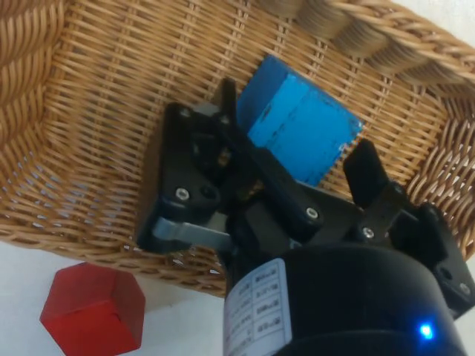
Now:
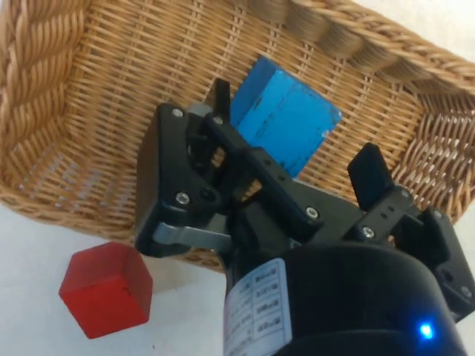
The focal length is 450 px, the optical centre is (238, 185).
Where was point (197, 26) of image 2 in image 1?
[195, 20]
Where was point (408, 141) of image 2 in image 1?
[429, 149]
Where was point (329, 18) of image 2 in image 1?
[351, 14]
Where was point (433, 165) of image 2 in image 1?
[457, 177]
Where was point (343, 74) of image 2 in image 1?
[360, 75]
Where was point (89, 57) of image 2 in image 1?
[71, 56]
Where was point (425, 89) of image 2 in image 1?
[452, 92]
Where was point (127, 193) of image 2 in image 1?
[116, 209]
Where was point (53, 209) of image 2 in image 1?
[31, 231]
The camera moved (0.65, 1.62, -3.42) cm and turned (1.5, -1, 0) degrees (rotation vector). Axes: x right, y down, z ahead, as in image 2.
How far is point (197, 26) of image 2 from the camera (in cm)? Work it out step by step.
Same point in image 1: (195, 20)
Lens distortion: small
With the camera's turn undone = (195, 20) rotated by (-1.5, 1, 0) degrees = (203, 33)
Shift in y = 33 - 26 = 7 px, too small to triangulate
Depth by eye ~ 28.5 cm
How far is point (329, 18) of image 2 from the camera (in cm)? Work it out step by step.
Same point in image 1: (351, 14)
Lens distortion: small
With the camera's turn undone = (351, 14) rotated by (-1.5, 1, 0) degrees = (358, 27)
Shift in x = 358 - 329 = 29 px
Pixels from centre = 358 - 238 = 120 px
Depth = (focal length * move right - pixels from centre * move ahead) / shift = (450 * 0.65 - 120 * (-3.42)) / 29 = (292.5 - (-410.4)) / 29 = 702.9 / 29 = 24.2 cm
